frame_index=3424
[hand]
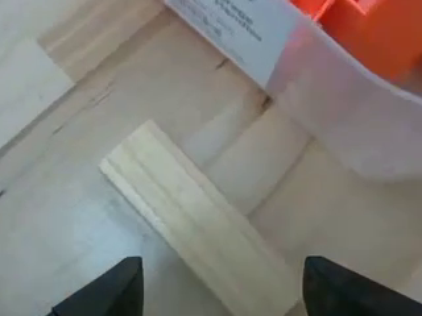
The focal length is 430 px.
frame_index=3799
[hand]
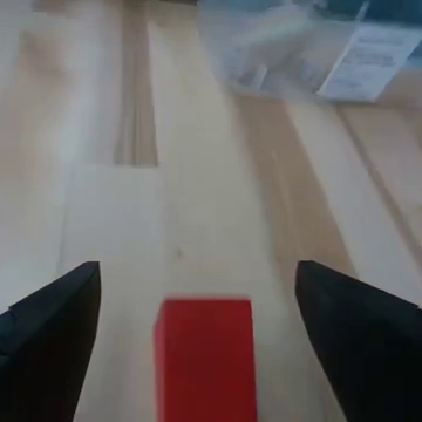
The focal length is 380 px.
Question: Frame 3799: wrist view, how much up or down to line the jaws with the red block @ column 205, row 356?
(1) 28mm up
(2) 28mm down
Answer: (2)

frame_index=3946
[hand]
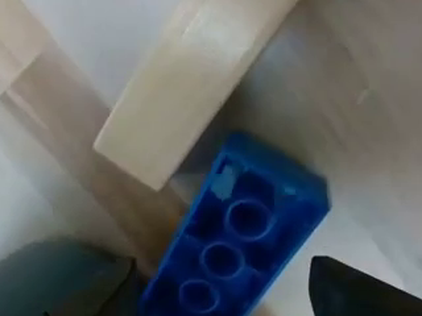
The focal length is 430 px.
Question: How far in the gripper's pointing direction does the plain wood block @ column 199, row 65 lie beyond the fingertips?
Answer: 20mm

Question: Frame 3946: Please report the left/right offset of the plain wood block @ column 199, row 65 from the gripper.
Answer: 6mm left

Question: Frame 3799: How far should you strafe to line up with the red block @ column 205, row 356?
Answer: 3mm right

